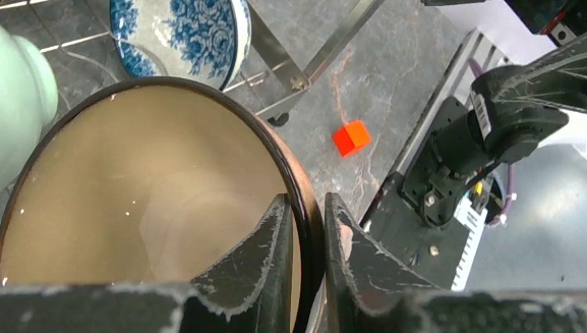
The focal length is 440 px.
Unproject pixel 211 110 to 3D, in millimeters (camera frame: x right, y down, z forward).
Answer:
(-33, -22, 176)

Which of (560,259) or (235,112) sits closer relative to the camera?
(235,112)

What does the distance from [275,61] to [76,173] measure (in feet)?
0.756

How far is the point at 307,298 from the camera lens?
0.441ft

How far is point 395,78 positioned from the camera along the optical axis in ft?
1.811

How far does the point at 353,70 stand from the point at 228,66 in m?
0.248

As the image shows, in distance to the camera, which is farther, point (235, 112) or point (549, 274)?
point (549, 274)

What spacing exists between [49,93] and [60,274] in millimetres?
106

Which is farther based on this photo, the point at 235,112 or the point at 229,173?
the point at 229,173

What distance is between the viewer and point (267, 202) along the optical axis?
7.65 inches

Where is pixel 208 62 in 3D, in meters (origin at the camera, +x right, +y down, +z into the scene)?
(-0.062, -0.076, 0.323)

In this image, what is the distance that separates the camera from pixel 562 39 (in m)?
0.277

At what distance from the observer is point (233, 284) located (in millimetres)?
77

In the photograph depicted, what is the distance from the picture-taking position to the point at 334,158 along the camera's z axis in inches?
17.68

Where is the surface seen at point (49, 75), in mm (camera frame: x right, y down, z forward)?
(-134, -50, 244)

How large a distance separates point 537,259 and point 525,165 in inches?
5.52

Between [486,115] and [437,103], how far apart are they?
15.0cm

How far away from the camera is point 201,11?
0.315 m

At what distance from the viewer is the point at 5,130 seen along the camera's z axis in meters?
0.203

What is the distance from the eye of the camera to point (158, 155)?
0.198m

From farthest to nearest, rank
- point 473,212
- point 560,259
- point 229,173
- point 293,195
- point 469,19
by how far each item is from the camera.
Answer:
point 469,19 → point 560,259 → point 473,212 → point 229,173 → point 293,195

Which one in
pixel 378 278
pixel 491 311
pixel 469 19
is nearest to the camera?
pixel 491 311

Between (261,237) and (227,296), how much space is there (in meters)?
0.032
